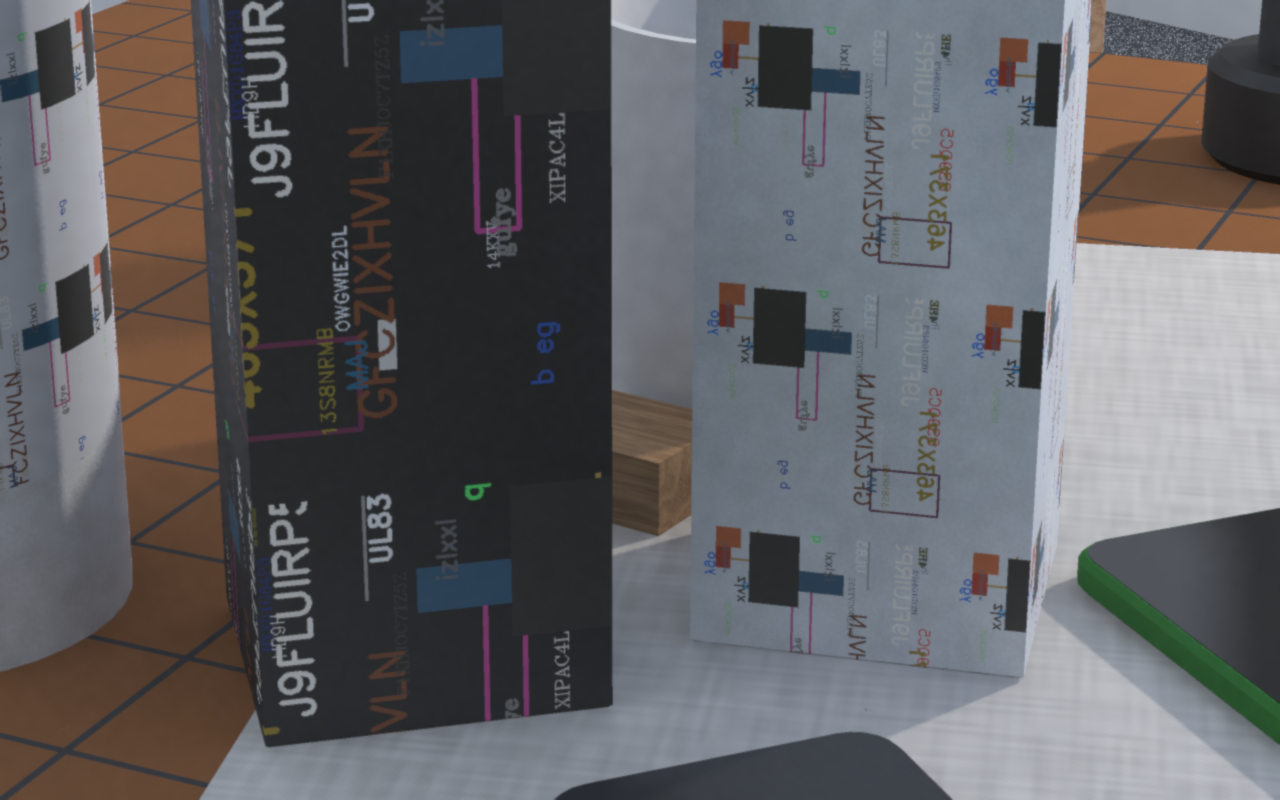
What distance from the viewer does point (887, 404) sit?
1.798ft

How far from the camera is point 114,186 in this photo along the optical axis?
879 mm

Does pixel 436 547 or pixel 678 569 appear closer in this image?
pixel 436 547

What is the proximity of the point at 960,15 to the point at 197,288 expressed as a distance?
0.334 metres

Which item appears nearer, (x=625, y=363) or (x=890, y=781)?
(x=890, y=781)

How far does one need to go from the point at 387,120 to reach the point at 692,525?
0.393ft

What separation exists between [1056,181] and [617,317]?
0.161 m

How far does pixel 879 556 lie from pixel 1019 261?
0.070 m

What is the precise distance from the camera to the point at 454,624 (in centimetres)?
53.6

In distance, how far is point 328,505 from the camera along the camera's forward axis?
52.0 centimetres

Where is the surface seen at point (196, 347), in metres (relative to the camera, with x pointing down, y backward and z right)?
(-0.014, -0.744, -0.120)

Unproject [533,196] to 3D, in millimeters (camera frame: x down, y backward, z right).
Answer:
(-38, -507, -20)

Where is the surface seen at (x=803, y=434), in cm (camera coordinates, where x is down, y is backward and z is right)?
(0.7, -55.5, 3.3)

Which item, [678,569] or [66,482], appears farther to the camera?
[678,569]

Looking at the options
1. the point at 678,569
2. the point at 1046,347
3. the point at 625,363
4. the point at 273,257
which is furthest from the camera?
the point at 625,363

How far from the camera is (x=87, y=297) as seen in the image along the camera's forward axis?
564 millimetres

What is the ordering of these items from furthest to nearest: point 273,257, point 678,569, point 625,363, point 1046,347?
point 625,363
point 678,569
point 1046,347
point 273,257

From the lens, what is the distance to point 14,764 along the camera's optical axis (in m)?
0.533

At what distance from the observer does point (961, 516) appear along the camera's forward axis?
1.814 ft

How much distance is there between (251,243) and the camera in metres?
0.497

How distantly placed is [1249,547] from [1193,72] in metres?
0.441

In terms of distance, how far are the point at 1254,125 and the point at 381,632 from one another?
17.53 inches

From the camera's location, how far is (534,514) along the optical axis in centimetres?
53.1
